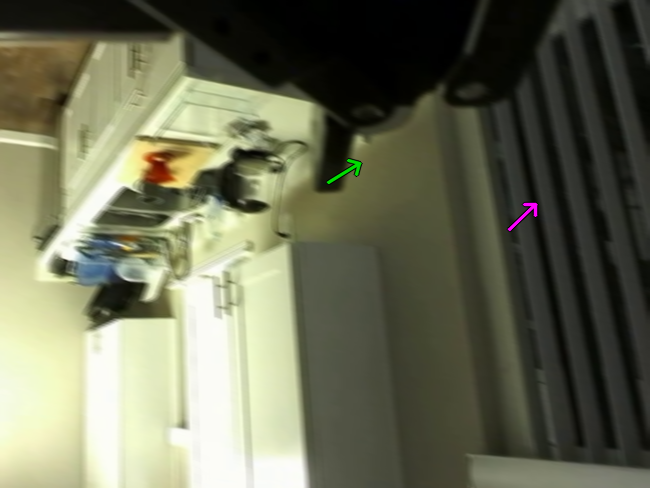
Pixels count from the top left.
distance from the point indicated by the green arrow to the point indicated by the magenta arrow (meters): 0.67
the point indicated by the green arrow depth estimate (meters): 2.05
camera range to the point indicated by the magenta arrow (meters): 1.55
